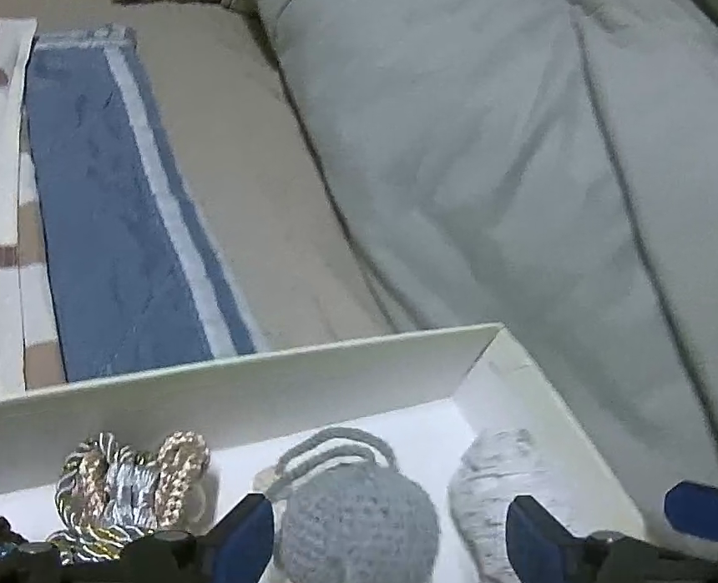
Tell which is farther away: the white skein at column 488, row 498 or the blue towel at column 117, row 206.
blue towel
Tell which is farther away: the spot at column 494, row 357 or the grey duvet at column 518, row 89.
grey duvet at column 518, row 89
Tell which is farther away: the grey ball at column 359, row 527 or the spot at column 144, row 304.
spot at column 144, row 304
